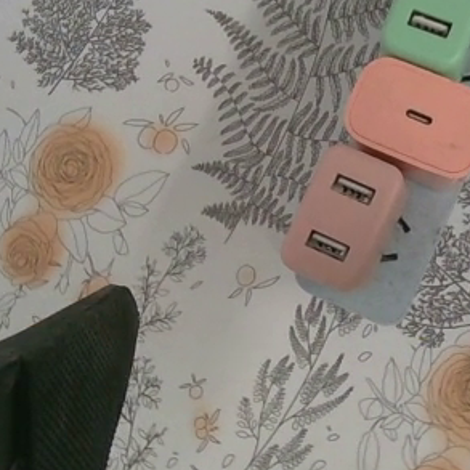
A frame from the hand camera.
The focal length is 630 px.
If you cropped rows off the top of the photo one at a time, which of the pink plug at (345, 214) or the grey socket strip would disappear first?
the pink plug

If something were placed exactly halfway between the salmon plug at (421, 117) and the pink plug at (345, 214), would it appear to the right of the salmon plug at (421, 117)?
no

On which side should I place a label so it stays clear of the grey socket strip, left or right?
left

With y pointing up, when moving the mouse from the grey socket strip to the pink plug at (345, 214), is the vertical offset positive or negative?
positive

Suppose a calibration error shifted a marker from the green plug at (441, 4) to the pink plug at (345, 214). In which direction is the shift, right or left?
left

